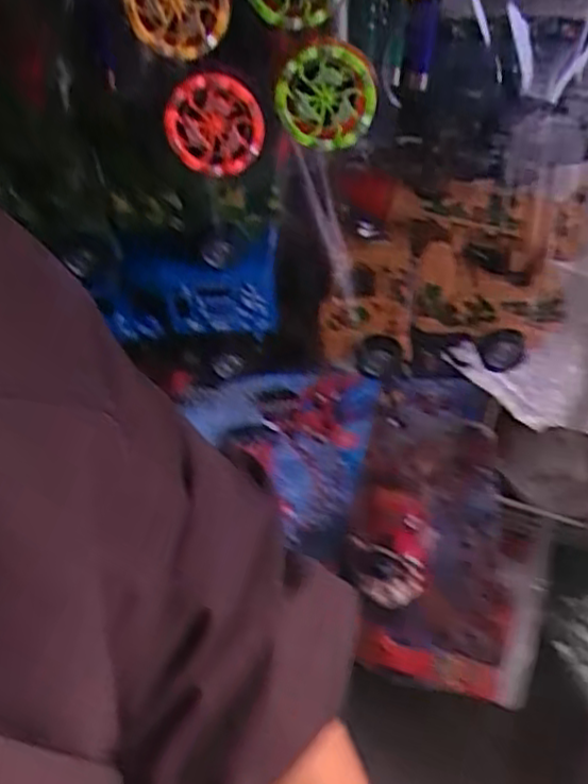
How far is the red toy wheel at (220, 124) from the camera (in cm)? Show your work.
Edge pixels: (214, 71), (214, 177)
True span ≈ 4.5 cm
Span in pixels = 177 - 71 = 106 px
Focal length ≈ 780 px
Distance from the camera = focal length * true span / span in pixels = 780 * 4.5 / 106 = 33.1 cm
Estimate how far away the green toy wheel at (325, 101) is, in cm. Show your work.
Edge pixels: (327, 37), (327, 151)
True span ≈ 4.7 cm
Span in pixels = 151 - 37 = 114 px
Distance from the camera = focal length * true span / span in pixels = 780 * 4.7 / 114 = 32.2 cm
